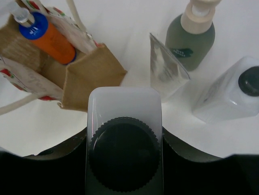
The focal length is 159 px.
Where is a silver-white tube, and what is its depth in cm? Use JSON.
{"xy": [164, 73], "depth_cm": 22.8}
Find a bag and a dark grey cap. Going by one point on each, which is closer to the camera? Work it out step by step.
Bag: pixel (93, 69), depth ≈ 30.1 cm
Dark grey cap: pixel (124, 117), depth ≈ 8.1 cm
Compare the depths: 8.1 < 30.1
Closer: dark grey cap
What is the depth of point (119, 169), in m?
0.08
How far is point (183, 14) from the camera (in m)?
0.24
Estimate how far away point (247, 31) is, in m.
0.38
